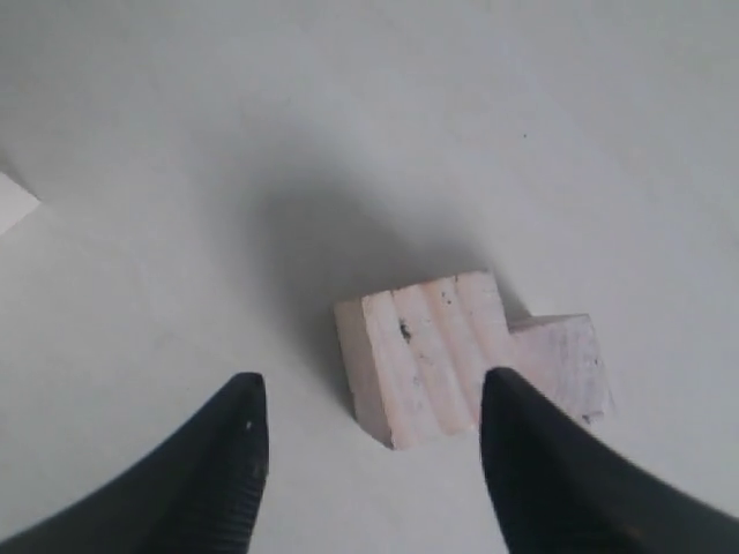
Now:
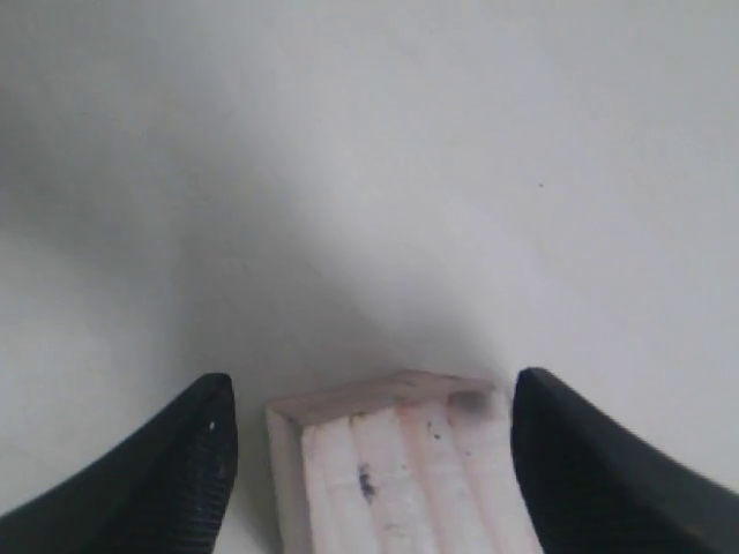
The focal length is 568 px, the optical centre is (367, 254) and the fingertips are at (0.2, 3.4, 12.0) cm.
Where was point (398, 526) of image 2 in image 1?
[428, 357]
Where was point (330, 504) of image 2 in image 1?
[383, 343]
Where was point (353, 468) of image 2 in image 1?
[396, 320]
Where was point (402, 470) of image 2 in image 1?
[427, 322]
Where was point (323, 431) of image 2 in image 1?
[374, 298]
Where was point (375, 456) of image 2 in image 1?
[409, 313]
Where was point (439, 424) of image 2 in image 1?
[450, 293]
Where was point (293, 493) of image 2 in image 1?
[356, 340]
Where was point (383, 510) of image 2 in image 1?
[417, 347]
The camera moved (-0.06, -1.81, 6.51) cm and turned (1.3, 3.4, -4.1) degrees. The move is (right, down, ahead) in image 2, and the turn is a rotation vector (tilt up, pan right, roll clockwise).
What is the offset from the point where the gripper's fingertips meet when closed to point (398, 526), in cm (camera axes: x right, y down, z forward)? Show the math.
In image 1: (428, 357)
Lens distortion: small
Without the rotation = (428, 357) rotated by (-1.3, -3.4, 4.1) degrees = (386, 373)
Shift in y = 373 - 526 = -153 px
Pixels from centre = 373 - 254 = 119 px
Depth = (focal length · move down - pixels from centre · move ahead) / shift = (568 · (-1.81) - 119 · 6.51) / (-153) = (-1028.08 - 774.69) / (-153) = -1802.77 / (-153) = 11.8 cm
Right of the camera = (x - centre x) · depth / focal length = (398 - 367) · 11.8 / 568 = 0.6 cm
Down from the camera = (y - centre y) · depth / focal length = (526 - 254) · 11.8 / 568 = 5.7 cm
From the fingertips = (right, down, depth) - fingertips = (0.6, 5.7, 11.8) - (0.2, 3.4, 12.0) = (0.4, 2.3, -0.2) cm
Between the fingers? no
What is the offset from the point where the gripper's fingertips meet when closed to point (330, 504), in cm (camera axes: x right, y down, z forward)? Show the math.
In image 1: (383, 343)
Lens distortion: small
Without the rotation = (383, 343) rotated by (-1.3, -3.4, 4.1) degrees = (342, 356)
Shift in y = 356 - 504 = -148 px
Pixels from centre = 356 - 254 = 102 px
Depth = (focal length · move down - pixels from centre · move ahead) / shift = (568 · (-1.81) - 102 · 6.51) / (-148) = (-1028.08 - 664.02) / (-148) = -1692.1 / (-148) = 11.4 cm
Right of the camera = (x - centre x) · depth / focal length = (330 - 367) · 11.4 / 568 = -0.7 cm
Down from the camera = (y - centre y) · depth / focal length = (504 - 254) · 11.4 / 568 = 5.0 cm
From the fingertips = (right, down, depth) - fingertips = (-0.7, 5.0, 11.4) - (0.2, 3.4, 12.0) = (-0.9, 1.6, -0.6) cm
Between the fingers? maybe
